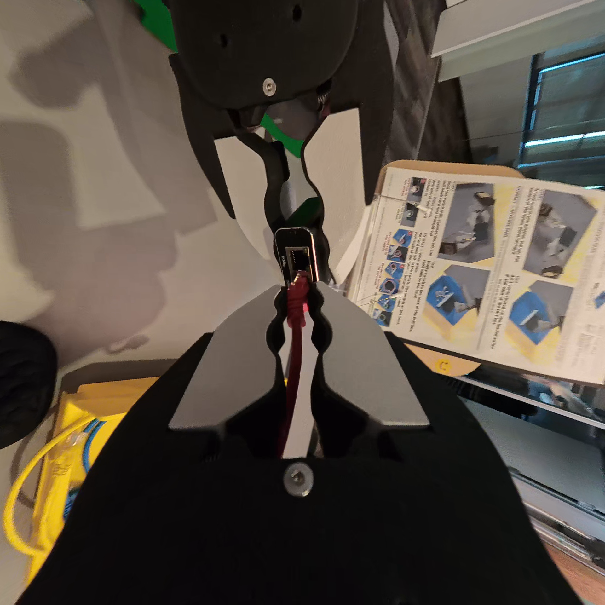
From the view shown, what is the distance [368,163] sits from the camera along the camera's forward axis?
11.4 cm

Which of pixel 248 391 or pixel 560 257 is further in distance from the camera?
pixel 560 257

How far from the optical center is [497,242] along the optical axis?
1.297 ft

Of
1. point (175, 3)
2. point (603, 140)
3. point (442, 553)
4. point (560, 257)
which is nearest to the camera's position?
point (442, 553)

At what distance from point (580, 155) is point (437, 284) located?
621.2 centimetres

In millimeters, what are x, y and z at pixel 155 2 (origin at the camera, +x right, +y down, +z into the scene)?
(-135, -275, 233)

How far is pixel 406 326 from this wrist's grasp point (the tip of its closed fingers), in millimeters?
347

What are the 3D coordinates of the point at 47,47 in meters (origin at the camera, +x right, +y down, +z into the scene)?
(-0.222, -0.222, 0.221)

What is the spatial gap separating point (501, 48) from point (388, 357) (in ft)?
12.85

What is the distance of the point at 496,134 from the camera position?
13.151 feet

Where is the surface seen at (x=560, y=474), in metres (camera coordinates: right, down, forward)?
(3.100, 2.067, 3.047)

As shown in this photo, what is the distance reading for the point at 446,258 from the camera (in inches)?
16.41

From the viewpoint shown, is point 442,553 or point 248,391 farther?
point 248,391

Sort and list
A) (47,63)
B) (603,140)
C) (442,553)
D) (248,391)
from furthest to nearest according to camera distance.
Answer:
(603,140) > (47,63) > (248,391) > (442,553)

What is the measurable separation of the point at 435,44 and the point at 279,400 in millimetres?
3784

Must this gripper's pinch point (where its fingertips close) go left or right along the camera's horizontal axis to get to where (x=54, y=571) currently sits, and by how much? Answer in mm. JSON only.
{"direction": "left", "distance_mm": 40}

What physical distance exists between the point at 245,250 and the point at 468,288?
0.37 m

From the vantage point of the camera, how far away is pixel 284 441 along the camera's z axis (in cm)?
9.7

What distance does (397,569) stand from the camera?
4.0cm

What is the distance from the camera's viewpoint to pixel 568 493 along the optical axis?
287.7cm

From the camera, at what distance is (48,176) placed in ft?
0.78

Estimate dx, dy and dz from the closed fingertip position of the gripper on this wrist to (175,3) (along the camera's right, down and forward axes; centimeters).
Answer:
(-4.6, -10.5, -5.0)

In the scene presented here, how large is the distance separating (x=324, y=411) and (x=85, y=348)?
333 millimetres

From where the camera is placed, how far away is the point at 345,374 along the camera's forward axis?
0.255 feet

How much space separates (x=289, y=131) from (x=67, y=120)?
0.810 ft

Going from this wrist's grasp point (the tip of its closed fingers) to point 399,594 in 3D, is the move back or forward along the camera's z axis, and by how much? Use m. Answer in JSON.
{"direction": "back", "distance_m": 0.108}

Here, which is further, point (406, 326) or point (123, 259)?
point (406, 326)
